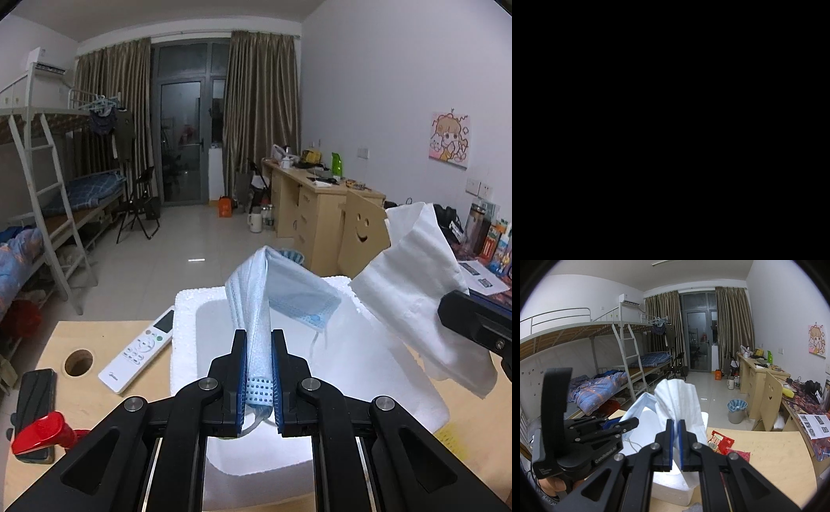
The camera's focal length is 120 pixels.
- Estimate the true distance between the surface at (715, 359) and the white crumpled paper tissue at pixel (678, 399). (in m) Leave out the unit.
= 3.54
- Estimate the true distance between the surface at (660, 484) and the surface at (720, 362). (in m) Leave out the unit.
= 3.44
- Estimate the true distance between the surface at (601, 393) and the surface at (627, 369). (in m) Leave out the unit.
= 0.56
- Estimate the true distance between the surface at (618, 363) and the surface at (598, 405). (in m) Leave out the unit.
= 1.80
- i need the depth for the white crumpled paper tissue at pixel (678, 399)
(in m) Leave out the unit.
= 0.13
